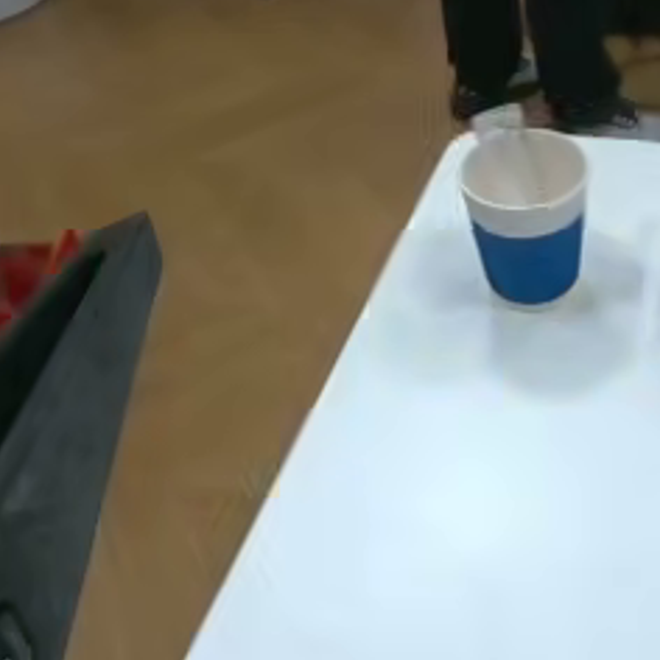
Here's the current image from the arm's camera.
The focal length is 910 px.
How long is the blue-and-white paper cup located at (524, 174), measured along its longest visible side?
10.5 cm
Does the blue-and-white paper cup located at (524, 174) measure wider than 3 cm across? (yes/no)
yes
How far from the camera would you say the blue-and-white paper cup located at (524, 174) is?
54.3 cm
